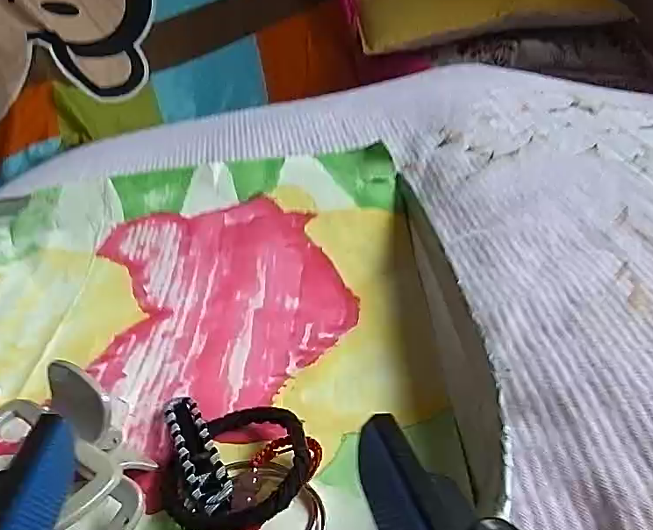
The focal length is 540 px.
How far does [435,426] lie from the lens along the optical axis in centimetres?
18.8

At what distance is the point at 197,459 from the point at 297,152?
0.27 metres

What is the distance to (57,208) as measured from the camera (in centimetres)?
32.5

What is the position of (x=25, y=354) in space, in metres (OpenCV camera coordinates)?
(-0.146, 0.044, 0.233)

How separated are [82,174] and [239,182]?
0.18m

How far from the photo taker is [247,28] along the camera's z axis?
4.275 feet

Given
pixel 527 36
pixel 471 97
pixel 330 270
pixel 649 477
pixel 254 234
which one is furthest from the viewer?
pixel 527 36

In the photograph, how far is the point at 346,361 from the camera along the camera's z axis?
0.733 feet

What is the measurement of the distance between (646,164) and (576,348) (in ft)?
0.59

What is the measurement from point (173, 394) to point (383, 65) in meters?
1.02

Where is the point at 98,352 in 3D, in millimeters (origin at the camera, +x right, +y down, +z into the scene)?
(-105, 41, 233)

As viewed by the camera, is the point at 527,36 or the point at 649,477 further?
the point at 527,36

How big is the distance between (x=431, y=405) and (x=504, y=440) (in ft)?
0.18

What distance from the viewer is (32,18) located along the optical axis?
1.12m

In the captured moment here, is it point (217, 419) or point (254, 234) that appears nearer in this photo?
point (217, 419)

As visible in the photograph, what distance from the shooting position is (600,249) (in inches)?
9.64

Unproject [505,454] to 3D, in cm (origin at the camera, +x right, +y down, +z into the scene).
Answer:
(5.2, 5.1, 13.8)

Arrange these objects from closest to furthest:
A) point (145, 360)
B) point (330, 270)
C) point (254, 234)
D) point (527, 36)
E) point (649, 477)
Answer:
point (649, 477), point (145, 360), point (330, 270), point (254, 234), point (527, 36)

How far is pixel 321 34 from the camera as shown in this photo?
1.26m

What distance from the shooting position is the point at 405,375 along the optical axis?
213mm

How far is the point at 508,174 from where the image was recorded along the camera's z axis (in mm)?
327

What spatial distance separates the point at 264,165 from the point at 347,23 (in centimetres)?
100.6
